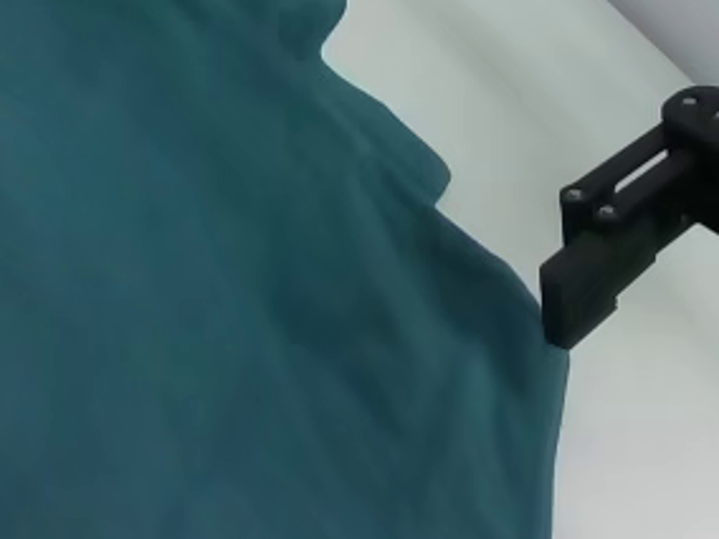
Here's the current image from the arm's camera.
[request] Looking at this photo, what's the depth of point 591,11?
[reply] 772 mm.
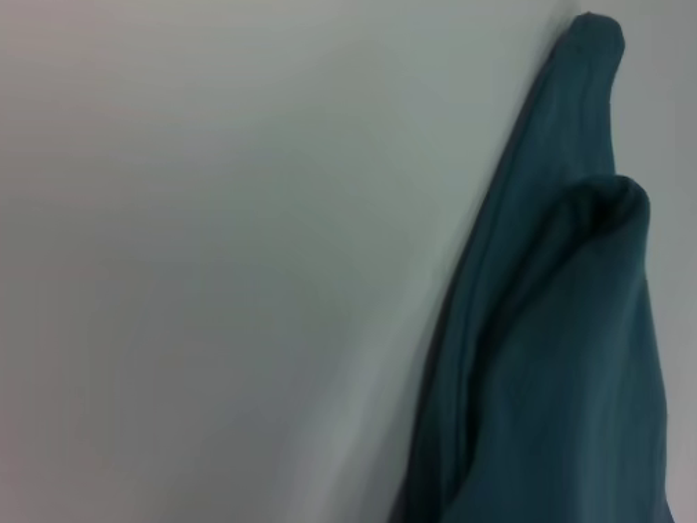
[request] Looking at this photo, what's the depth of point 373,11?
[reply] 168 mm.
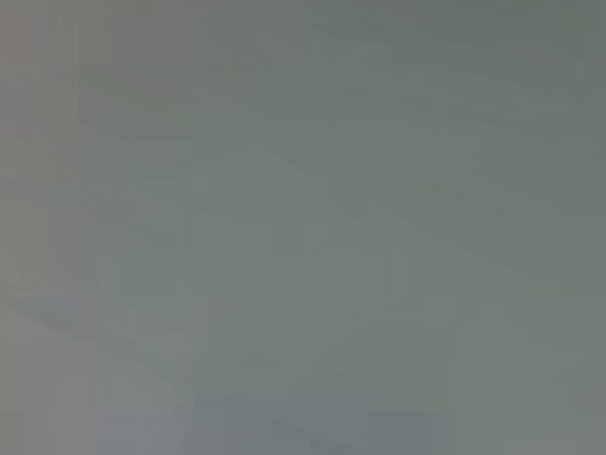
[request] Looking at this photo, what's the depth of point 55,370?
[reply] 296 mm.
